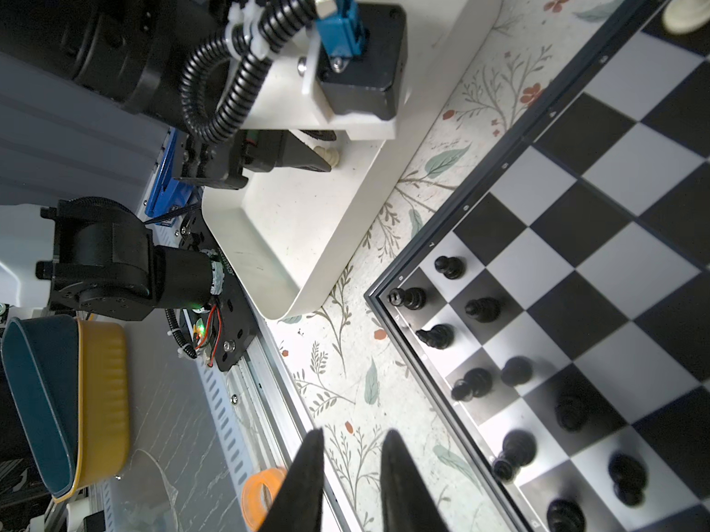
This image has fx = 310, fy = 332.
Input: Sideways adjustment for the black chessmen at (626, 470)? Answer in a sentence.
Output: It comes to 10.6 cm to the right.
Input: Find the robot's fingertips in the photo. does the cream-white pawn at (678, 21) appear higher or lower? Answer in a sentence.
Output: The cream-white pawn at (678, 21) is higher in the photo.
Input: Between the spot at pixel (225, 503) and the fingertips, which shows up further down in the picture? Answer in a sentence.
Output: In the picture, the spot at pixel (225, 503) appears further down.
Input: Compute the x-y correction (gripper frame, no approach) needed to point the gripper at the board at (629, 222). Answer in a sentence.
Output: Translate 11.7 cm to the right and 4.6 cm up.
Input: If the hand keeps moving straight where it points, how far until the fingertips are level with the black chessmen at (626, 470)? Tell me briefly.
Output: Something like 1.1 cm.
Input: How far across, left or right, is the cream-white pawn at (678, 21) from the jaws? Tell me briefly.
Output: About 13.2 cm to the right.
